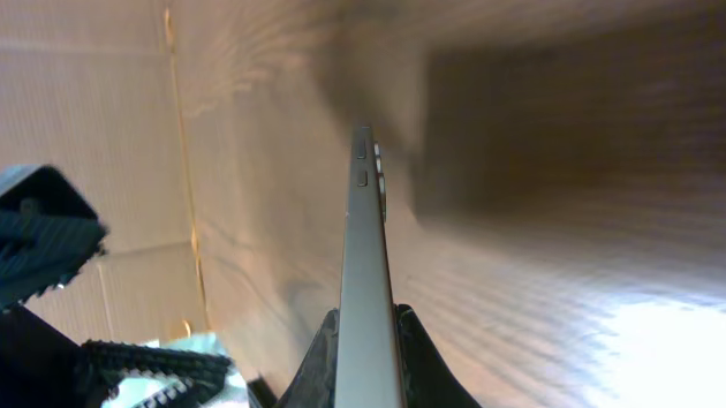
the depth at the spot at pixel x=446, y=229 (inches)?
7.3 in.

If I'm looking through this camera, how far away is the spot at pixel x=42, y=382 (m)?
0.149 m.

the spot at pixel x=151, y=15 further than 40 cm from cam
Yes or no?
Yes.

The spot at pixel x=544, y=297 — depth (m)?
0.148 m.

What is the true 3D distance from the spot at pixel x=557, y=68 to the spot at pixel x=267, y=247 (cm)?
34.5 cm.

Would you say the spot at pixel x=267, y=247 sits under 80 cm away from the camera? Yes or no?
Yes.

